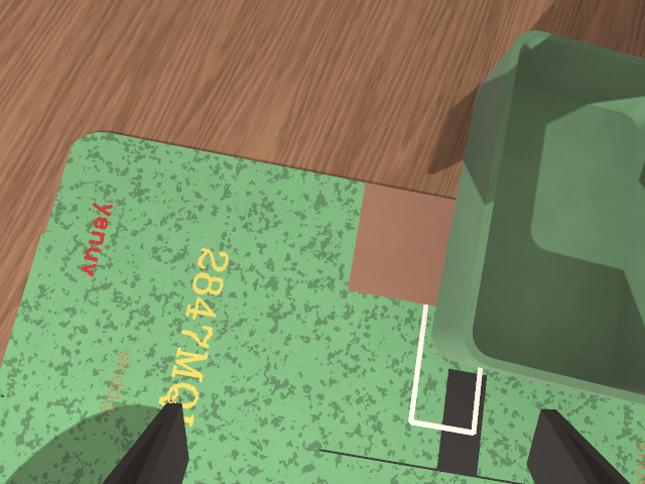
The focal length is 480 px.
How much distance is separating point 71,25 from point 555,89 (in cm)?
22.1

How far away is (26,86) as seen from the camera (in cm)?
20.7

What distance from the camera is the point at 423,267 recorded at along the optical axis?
20.4 centimetres

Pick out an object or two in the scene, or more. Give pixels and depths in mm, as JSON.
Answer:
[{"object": "tray", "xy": [551, 222], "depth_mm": 209}]

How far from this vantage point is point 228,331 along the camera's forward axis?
19.3 cm

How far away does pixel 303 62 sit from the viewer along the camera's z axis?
21.9 cm

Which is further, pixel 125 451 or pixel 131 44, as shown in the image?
pixel 131 44

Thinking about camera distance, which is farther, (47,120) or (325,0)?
(325,0)

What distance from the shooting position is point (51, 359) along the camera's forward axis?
18.6 centimetres

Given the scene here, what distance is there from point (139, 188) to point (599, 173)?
0.203m

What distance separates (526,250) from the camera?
206mm

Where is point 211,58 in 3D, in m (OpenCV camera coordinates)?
(-0.051, -0.083, 0.216)

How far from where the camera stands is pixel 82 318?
189 mm

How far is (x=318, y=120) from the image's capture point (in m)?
0.214

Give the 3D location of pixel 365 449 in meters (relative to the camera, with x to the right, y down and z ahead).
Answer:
(0.017, 0.082, 0.188)

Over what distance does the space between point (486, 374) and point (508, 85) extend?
11.6 cm

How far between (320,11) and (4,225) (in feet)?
0.550

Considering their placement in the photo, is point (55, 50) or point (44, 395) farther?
point (55, 50)
